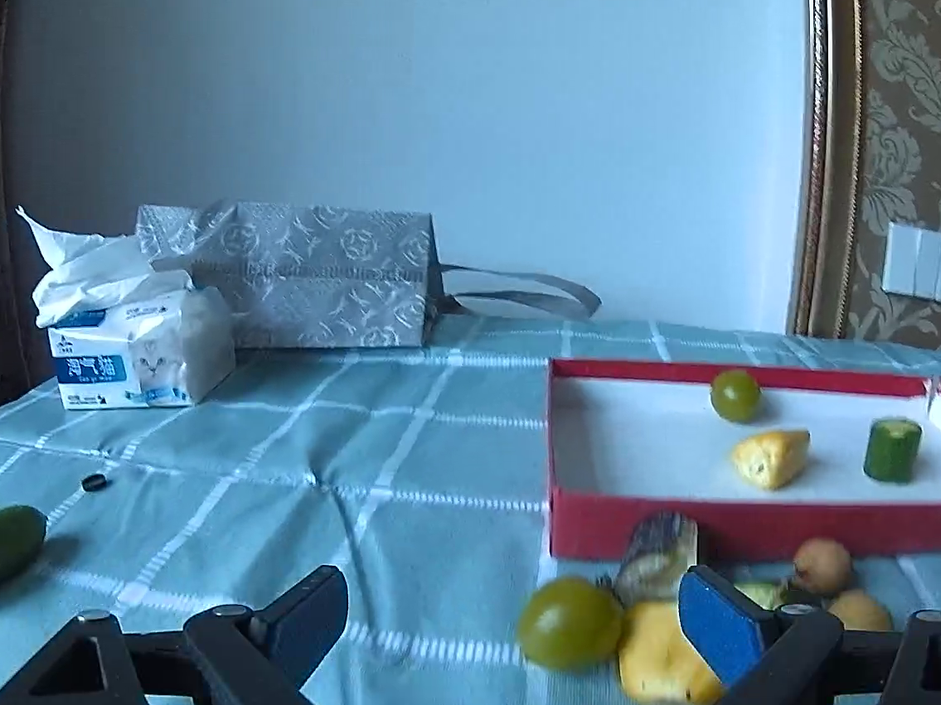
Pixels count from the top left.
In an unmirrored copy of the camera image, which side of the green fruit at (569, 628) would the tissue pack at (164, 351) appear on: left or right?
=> Left.
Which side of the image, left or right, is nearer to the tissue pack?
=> Left.
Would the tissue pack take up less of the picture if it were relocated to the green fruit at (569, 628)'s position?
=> No.
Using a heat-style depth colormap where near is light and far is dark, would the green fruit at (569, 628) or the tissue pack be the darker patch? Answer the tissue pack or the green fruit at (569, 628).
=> The tissue pack.
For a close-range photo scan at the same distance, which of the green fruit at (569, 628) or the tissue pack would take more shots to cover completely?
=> The tissue pack.
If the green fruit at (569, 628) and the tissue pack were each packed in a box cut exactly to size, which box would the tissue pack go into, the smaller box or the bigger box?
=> The bigger box.
